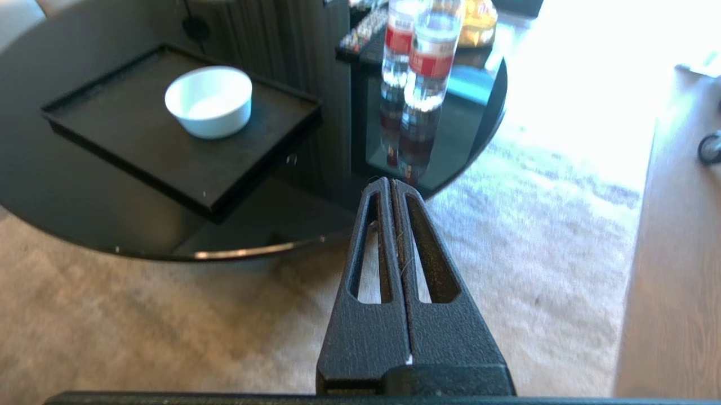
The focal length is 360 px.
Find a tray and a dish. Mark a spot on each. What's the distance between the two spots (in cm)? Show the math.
Tray: pixel (119, 118), depth ≈ 54.2 cm
Dish: pixel (209, 100), depth ≈ 56.5 cm
Offset across the image ≈ 13.1 cm
Depth offset = 56.5 − 54.2 = 2.3 cm
Total distance = √(offset across the image² + depth offset²) = √(13.1² + 2.3²) = 13.3 cm
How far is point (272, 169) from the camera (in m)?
0.49
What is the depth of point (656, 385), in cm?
74.1
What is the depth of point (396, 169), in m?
0.49
